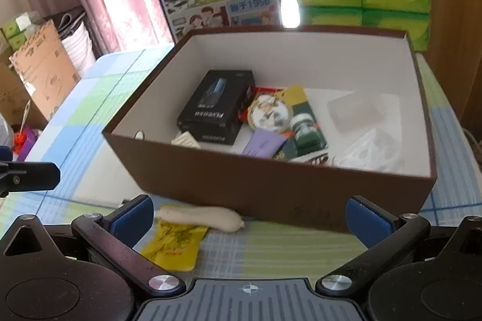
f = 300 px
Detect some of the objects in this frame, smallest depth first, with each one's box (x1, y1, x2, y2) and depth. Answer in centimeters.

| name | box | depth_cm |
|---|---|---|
| yellow plastic packet | [140, 219, 208, 272] | 29.7 |
| beige sausage-shaped object | [156, 205, 244, 232] | 31.2 |
| clear plastic bag | [333, 128, 404, 173] | 33.3 |
| purple packet | [242, 128, 287, 158] | 38.5 |
| clear plastic container | [328, 92, 384, 133] | 40.1 |
| black box | [177, 70, 255, 145] | 40.5 |
| brown open box | [103, 26, 436, 231] | 42.0 |
| green tissue pack | [362, 9, 430, 51] | 45.8 |
| green tissue pack | [300, 7, 363, 26] | 50.7 |

